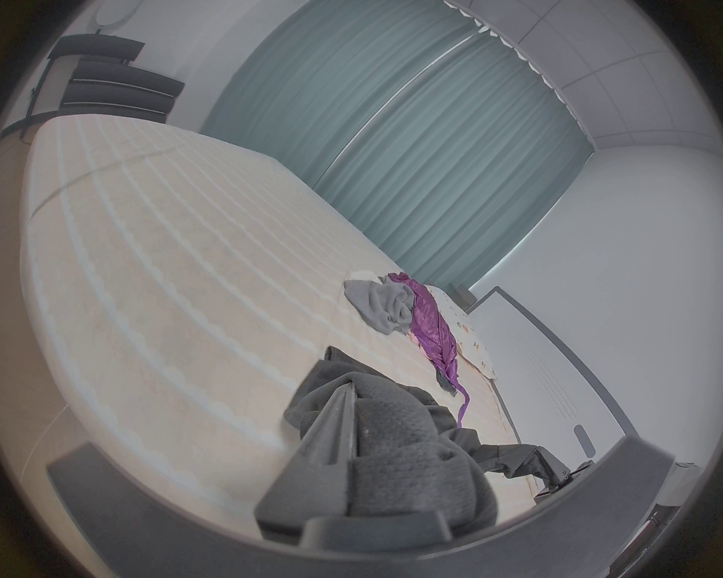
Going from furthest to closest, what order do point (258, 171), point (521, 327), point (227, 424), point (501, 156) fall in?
point (501, 156), point (521, 327), point (258, 171), point (227, 424)

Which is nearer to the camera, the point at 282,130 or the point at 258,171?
the point at 258,171

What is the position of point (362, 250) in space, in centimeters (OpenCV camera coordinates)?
(1.0, -20.1, 99.6)

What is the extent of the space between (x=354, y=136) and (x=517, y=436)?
220.0 cm

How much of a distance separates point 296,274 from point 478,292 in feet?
5.50

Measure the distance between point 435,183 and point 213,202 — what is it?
1.60 meters

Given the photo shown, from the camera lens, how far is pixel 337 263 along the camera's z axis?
625mm

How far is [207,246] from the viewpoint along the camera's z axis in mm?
277

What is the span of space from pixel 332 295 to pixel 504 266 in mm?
1723

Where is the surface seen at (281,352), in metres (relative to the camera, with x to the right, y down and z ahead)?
(-0.112, 0.089, 0.257)

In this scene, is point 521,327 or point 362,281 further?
point 521,327

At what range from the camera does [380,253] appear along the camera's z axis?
1.31 m

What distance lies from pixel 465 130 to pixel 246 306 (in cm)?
195.2

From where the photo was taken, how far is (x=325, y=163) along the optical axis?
1476mm

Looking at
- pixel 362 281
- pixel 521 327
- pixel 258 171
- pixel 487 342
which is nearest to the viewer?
pixel 362 281

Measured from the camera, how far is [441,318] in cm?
65.1

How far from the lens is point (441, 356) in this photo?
0.59m

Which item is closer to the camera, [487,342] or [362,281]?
[362,281]

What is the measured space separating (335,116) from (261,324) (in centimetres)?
182.5

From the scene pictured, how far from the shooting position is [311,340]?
0.32 meters

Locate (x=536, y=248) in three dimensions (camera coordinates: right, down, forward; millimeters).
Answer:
(1453, -335, 1259)

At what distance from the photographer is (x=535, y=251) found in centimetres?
125.7

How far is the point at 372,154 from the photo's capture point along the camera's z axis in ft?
4.62
